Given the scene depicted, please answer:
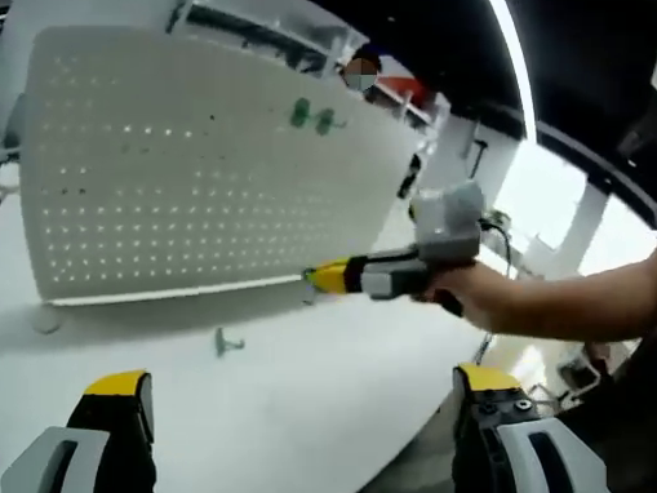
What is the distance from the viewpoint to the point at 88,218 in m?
0.240

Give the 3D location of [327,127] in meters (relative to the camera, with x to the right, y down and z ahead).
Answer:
(0.001, -0.192, 0.414)

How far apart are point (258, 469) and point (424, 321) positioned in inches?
19.56

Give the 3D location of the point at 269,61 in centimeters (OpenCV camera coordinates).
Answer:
(-7.1, -24.1, 29.2)

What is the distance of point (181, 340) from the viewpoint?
0.325m

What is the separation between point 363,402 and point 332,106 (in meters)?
0.451

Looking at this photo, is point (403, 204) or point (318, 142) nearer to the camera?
point (318, 142)

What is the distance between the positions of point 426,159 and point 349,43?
2980mm

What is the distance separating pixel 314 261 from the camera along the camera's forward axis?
0.584 meters

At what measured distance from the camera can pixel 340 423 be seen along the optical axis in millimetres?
307

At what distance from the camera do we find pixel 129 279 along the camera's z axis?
0.322 meters

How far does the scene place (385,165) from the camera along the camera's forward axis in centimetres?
56.9

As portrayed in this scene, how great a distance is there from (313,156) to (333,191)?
0.309ft

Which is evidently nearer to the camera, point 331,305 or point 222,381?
point 222,381

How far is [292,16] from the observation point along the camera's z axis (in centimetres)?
225.3

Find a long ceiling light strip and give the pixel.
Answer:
(501, 20)

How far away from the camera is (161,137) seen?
261 mm

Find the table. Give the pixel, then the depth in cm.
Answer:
[271, 408], 29.4 cm

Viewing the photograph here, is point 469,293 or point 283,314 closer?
point 469,293
